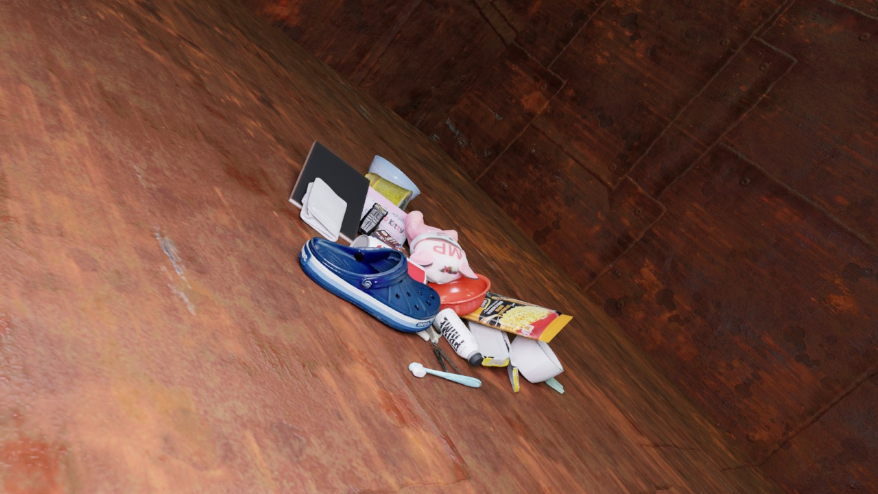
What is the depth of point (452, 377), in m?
0.941
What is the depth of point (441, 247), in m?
1.186
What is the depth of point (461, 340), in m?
1.072
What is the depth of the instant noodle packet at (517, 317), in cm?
123.6
